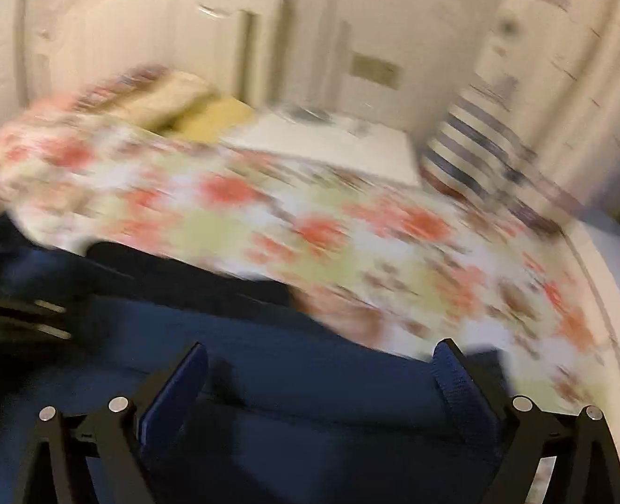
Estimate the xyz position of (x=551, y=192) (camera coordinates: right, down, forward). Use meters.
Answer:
(0.347, -0.093, 0.303)

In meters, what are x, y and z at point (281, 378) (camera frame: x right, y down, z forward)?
(-0.013, 0.057, 0.123)

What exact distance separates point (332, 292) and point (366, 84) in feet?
2.986

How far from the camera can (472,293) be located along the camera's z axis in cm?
24.8

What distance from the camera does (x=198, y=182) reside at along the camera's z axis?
30.7 cm

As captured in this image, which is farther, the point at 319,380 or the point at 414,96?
the point at 414,96

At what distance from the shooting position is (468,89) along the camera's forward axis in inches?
23.69

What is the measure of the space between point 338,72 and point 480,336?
95.3 centimetres

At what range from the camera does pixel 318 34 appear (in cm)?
77.5

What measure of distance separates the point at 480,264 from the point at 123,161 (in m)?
0.474

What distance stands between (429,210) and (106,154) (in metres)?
0.466

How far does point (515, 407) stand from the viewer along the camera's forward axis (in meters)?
0.058

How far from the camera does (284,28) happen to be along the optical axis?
0.770 m

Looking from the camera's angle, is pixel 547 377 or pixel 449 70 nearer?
pixel 547 377

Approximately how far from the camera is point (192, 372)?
9.5 centimetres

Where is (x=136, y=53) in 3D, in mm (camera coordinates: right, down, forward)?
(-733, -845, 833)

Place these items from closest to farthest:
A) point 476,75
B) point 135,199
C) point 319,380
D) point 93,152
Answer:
1. point 319,380
2. point 135,199
3. point 93,152
4. point 476,75

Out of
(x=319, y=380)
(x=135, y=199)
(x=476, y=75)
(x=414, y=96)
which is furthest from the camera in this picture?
(x=414, y=96)

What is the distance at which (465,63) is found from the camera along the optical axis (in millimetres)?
720

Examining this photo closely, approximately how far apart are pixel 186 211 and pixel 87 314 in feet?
0.509

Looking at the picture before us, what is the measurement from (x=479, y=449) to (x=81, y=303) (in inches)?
8.56

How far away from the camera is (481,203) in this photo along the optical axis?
655 millimetres

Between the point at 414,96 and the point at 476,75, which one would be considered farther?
the point at 414,96
